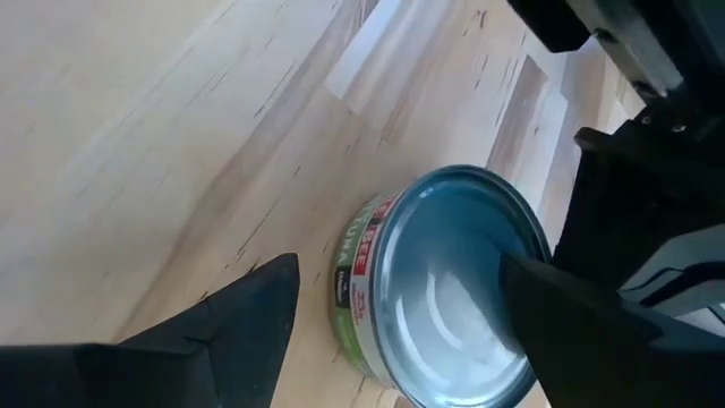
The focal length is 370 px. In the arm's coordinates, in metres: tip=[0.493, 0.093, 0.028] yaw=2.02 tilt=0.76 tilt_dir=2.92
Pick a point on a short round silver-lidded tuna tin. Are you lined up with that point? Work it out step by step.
Short round silver-lidded tuna tin: pixel (449, 288)
Where the gripper would land if it went straight down: (401, 266)
Offset right in the image ≈ 0.019 m
Offset up in the image ≈ -0.007 m
Image right, in the arm's axes = (cos(yaw), sin(yaw)) = (cos(2.02), sin(2.02)) = (-0.434, 0.901)
Image up, in the arm's axes = (-sin(yaw), cos(yaw)) = (-0.901, -0.434)
Move = offset right * image right + offset up * image up = 0.019 * (-0.434, 0.901) + (-0.007) * (-0.901, -0.434) = (-0.002, 0.020) m
New position = tip + move = (0.493, 0.093) + (-0.002, 0.020) = (0.491, 0.113) m
Distance to move = sqrt((-0.002)^2 + 0.020^2) = 0.02010 m
Lined up (within 0.02 m)? 0.02010 >= 0.02, so no
